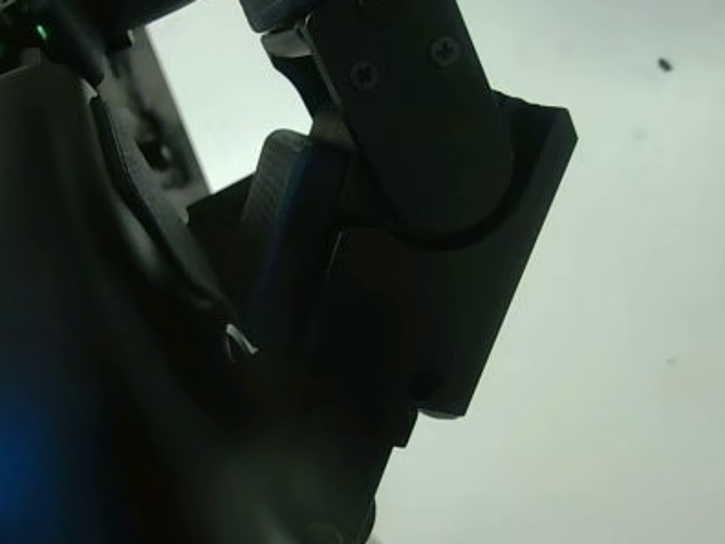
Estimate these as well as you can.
sensor-to-point (x=702, y=532) distance: 282 millimeters
point (x=623, y=246) distance to camera: 237 millimeters
distance from camera to point (x=339, y=65): 68 millimeters
depth of point (x=597, y=156): 225 millimeters
point (x=524, y=402) range from camera: 347 millimeters
